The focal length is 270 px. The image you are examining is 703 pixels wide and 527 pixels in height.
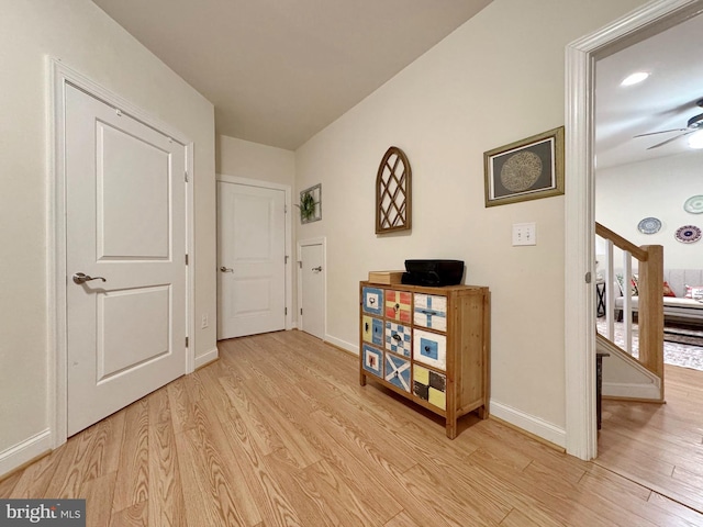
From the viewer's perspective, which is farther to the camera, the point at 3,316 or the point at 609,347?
the point at 609,347

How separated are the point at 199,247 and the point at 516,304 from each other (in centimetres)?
244

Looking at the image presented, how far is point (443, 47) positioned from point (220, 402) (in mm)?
2756

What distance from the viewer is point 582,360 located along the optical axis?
4.01ft

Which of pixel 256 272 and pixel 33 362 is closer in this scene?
pixel 33 362

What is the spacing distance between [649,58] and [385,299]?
2729 mm

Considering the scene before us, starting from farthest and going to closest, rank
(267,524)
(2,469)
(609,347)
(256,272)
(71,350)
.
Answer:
(256,272) → (609,347) → (71,350) → (2,469) → (267,524)

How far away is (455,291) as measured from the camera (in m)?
1.38

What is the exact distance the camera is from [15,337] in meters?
1.21

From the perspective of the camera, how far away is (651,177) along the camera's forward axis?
171 inches

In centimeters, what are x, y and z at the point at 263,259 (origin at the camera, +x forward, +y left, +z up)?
(334, 110, 5)

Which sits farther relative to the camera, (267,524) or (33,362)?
(33,362)

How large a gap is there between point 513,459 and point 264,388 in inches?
60.2

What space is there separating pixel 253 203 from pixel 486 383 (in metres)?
2.98

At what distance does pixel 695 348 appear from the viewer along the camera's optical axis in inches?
108

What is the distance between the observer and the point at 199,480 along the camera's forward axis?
1107 millimetres

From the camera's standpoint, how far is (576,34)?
4.03 feet

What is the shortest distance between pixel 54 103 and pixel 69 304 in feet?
3.34

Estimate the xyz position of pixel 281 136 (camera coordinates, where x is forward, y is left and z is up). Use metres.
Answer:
(3.19, 0.83, 1.51)

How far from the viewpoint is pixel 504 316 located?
4.98 ft

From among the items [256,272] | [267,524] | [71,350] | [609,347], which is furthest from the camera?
[256,272]

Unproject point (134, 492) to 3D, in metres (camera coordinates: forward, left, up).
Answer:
(1.05, 0.85, -0.90)

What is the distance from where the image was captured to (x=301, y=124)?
9.60ft
